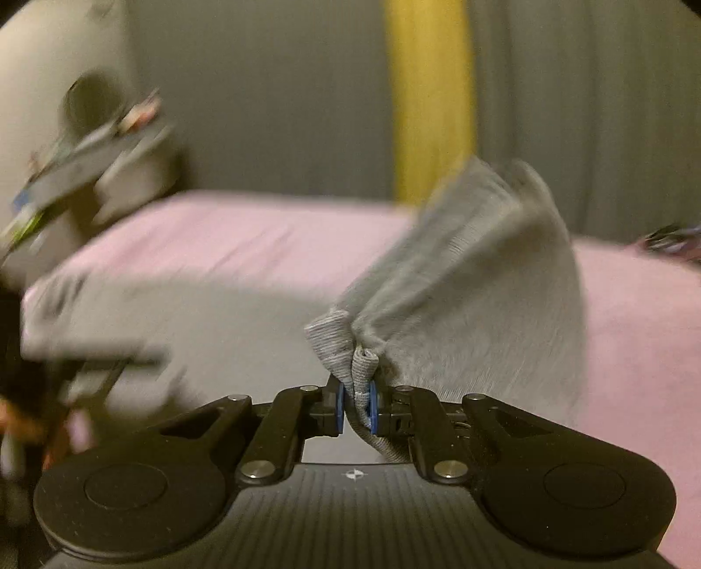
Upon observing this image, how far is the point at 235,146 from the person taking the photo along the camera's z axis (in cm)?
139.1

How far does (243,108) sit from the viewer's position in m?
1.249

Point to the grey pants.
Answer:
[472, 280]

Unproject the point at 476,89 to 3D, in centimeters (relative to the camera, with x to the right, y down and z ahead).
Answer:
(41.6, -68.3, 88.5)

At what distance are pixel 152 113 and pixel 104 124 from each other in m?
0.504

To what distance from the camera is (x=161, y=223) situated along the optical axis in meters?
0.672

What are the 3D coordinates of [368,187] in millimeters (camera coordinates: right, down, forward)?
(65, -412, 1232)

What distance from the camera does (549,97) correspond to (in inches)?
31.58

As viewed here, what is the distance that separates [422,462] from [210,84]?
5.614ft

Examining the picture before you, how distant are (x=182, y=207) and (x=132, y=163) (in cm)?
87.5

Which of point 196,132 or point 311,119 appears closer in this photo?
point 311,119

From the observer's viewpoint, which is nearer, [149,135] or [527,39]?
[527,39]

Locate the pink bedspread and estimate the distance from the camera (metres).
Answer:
(228, 236), 0.577 metres

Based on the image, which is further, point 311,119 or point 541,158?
point 311,119

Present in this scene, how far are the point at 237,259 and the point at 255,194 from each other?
43.89 inches

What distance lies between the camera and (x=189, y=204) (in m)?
0.758

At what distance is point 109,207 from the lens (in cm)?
126.6

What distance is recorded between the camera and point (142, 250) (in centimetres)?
56.4

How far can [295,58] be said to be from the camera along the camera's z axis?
102.0 cm
